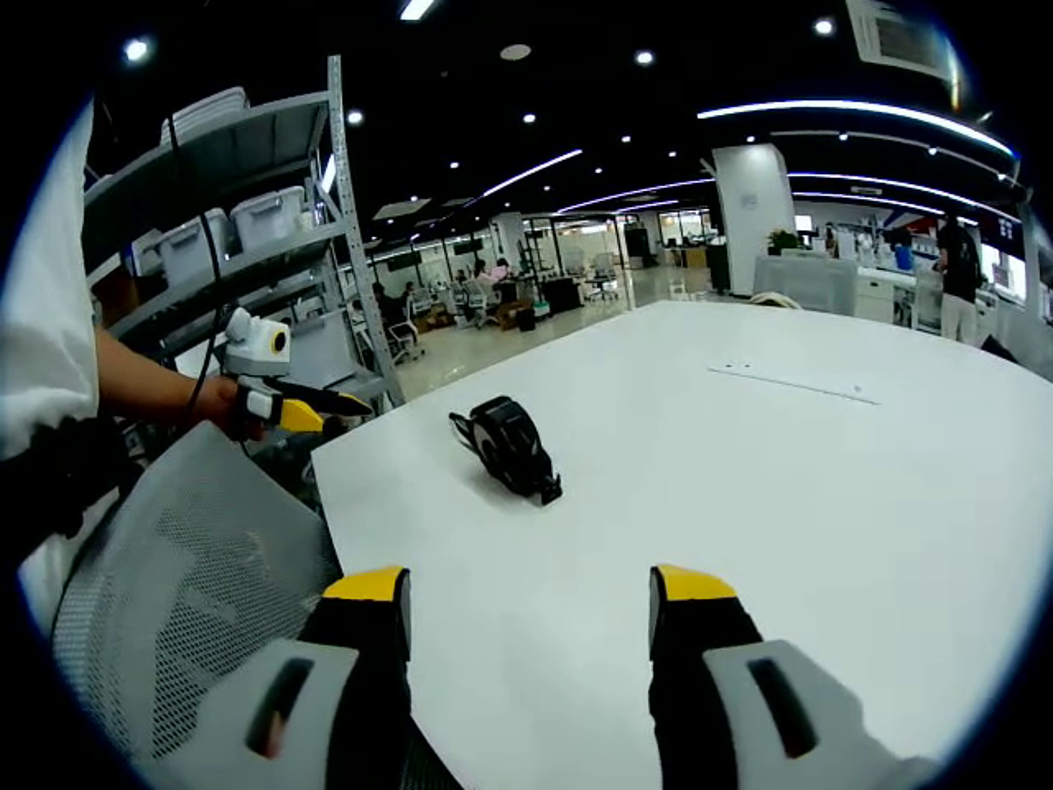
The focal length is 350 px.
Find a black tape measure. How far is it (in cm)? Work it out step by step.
Location: (499, 428)
Opposite edges: (480, 405), (549, 501)
Size in the image = √((549 - 480)² + (501 - 405)²) = 118 px
True size ≈ 11.3 cm
Depth = focal length · true size / size in the image = 350 · 11.3 / 118 = 33.5 cm
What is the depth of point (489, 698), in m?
0.153
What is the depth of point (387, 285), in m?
4.893
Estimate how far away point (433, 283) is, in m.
5.158
